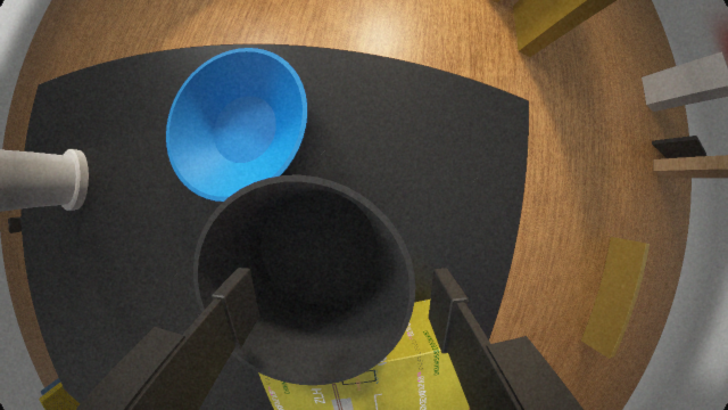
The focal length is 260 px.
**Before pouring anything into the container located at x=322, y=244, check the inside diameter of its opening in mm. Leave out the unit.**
118

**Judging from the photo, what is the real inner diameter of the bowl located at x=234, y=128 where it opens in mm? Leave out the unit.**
133

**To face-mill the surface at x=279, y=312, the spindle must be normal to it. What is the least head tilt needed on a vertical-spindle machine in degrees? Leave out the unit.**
88

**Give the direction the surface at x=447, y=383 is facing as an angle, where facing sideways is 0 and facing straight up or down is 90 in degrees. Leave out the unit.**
90

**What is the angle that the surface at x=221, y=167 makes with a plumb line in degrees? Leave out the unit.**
43

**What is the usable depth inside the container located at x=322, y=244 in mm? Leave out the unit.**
109

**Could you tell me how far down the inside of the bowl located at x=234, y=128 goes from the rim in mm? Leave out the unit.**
37

